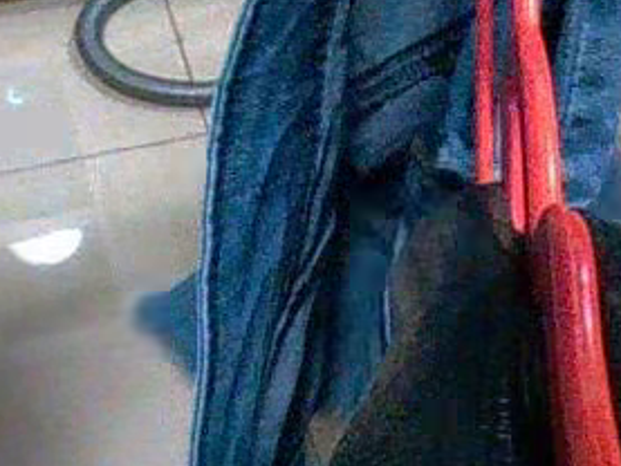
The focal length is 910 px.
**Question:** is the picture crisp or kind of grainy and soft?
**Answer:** grainy and soft

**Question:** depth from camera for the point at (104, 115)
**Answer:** 45.7 inches.

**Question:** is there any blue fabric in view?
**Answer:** yes, there's blue fabric in the middle of the photo.

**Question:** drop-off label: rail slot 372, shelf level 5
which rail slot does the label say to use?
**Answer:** rail slot 372

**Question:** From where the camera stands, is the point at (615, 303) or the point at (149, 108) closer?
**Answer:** The point at (615, 303).

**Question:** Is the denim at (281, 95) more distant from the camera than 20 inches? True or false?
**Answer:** False.

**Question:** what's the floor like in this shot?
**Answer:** shiny pale tiles

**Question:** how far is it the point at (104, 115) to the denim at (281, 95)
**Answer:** 39.4 inches.

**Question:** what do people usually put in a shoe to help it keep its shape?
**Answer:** a shoe tree

